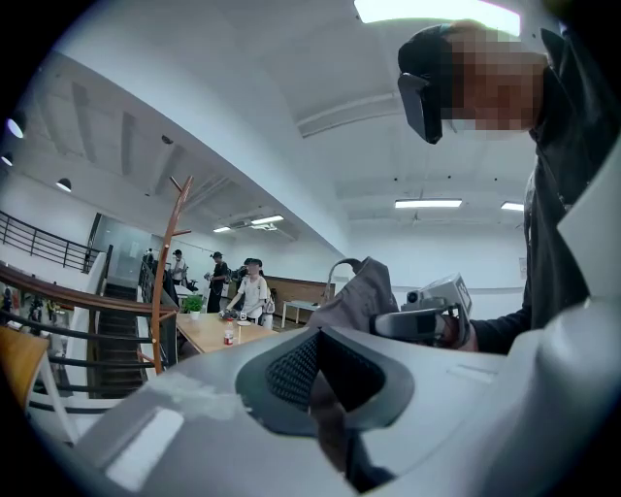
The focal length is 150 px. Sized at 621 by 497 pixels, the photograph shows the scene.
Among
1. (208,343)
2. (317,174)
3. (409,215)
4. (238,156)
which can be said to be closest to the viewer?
(208,343)

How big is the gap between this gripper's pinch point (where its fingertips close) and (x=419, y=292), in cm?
20.0

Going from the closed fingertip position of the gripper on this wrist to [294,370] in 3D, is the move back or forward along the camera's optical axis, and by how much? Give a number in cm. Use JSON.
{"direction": "back", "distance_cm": 4.0}

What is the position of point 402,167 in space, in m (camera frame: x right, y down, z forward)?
(1.560, -1.477, 2.206)

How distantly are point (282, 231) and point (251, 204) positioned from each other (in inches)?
47.77

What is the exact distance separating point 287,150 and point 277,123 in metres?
0.37

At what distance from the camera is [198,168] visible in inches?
103.55

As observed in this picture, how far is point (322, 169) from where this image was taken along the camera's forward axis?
8.424 feet

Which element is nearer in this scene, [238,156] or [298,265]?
[238,156]

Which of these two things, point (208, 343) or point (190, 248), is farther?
point (190, 248)

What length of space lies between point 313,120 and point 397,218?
318.8 centimetres

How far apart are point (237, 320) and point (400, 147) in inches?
130.97

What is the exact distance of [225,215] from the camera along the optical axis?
4.66 meters

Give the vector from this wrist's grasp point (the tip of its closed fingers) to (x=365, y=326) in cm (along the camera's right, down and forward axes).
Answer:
(4.7, 2.9, 3.4)

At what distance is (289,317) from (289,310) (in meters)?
0.24

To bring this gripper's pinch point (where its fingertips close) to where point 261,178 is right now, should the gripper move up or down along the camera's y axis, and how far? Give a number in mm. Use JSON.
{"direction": "up", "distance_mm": 768}

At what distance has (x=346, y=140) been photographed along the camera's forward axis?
6.352ft

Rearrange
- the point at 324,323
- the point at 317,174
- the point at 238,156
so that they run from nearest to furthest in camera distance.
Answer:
1. the point at 324,323
2. the point at 238,156
3. the point at 317,174

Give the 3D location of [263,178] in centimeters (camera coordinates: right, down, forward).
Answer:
(-51.4, -72.3, 135.1)

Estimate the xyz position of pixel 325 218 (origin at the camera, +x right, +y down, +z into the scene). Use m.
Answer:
(0.202, -0.581, 2.699)

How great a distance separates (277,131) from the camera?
4.946ft

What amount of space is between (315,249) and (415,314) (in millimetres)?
4439

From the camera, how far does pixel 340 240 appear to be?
343.1 centimetres

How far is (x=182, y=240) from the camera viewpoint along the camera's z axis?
4.24m

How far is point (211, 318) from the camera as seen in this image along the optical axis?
1.37 m

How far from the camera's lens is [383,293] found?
16.0 cm
